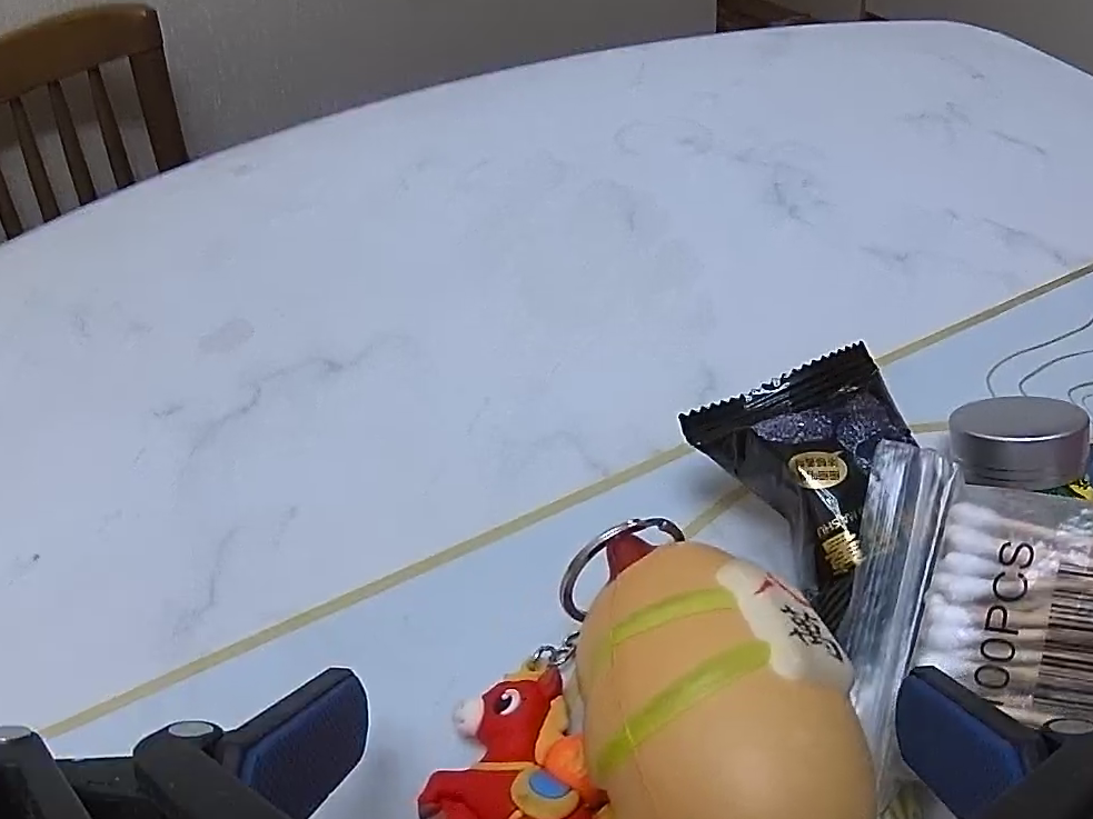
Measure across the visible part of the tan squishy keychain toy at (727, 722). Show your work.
True size ≈ 4.8 cm
Edges: (584, 758), (849, 693)
Size in the image = √((849 - 584)² + (758 - 693)²) = 273 px
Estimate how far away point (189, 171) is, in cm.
37.4
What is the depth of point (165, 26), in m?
0.80
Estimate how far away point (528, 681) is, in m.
0.18
